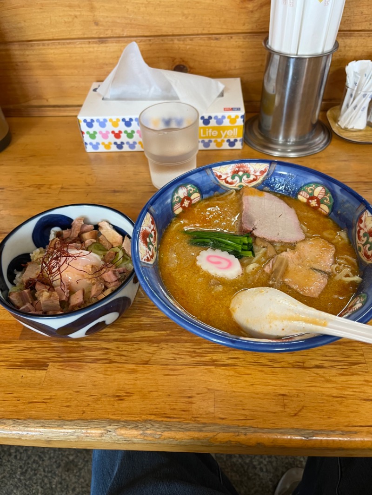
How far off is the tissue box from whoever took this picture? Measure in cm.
64.0
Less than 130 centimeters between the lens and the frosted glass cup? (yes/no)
Yes.
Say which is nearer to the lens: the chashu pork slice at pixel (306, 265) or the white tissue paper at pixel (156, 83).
chashu pork slice
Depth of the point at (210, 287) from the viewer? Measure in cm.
47.2
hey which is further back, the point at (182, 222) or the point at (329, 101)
point at (329, 101)
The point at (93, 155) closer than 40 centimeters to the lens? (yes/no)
No.
